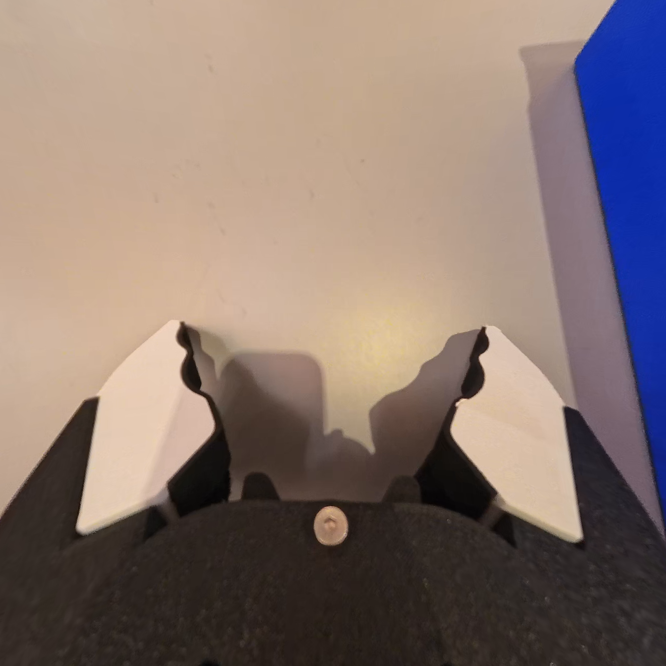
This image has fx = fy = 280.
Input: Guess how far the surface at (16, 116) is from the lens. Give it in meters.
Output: 0.15 m
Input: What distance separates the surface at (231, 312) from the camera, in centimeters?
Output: 14 cm
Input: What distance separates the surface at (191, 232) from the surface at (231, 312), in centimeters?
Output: 5 cm
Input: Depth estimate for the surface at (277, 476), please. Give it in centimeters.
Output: 13 cm
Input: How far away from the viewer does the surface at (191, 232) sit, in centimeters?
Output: 14 cm
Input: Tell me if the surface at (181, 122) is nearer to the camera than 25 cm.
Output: yes
